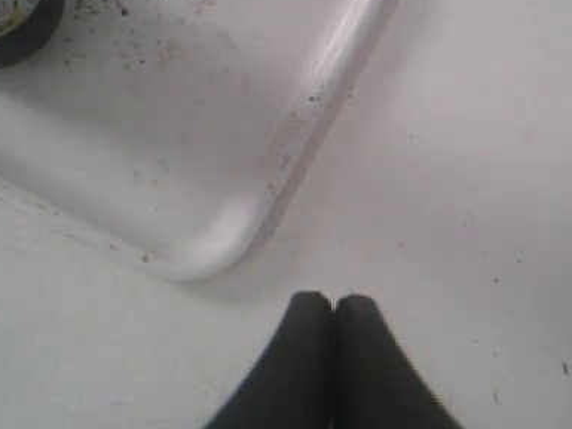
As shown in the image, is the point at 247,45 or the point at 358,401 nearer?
the point at 358,401

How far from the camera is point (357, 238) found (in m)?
0.328

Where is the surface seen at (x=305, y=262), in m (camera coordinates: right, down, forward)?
(0.009, 0.021, 0.325)

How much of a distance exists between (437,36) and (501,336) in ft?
0.473

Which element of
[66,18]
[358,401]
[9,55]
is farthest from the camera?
[66,18]

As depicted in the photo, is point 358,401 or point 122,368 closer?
point 358,401

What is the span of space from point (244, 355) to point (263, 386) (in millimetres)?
230

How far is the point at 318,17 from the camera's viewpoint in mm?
342

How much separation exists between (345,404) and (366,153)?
0.816 ft

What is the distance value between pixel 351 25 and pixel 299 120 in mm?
54

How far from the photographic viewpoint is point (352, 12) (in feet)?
1.118

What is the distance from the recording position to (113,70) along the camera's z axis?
0.331m

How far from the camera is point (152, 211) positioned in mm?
322

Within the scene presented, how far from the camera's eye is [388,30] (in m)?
0.347

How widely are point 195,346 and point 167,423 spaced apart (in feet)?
0.104

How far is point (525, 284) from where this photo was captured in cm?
33.0

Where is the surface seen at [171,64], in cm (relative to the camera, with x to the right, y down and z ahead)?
(-5.2, -6.8, 33.3)

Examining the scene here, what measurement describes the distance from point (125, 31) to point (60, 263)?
0.350 ft

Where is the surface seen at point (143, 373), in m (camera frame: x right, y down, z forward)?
(-0.058, 0.065, 0.312)

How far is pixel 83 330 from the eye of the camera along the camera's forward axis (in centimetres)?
31.3

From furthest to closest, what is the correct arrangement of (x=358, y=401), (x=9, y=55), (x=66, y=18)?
(x=66, y=18) → (x=9, y=55) → (x=358, y=401)

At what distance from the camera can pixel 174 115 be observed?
0.329m
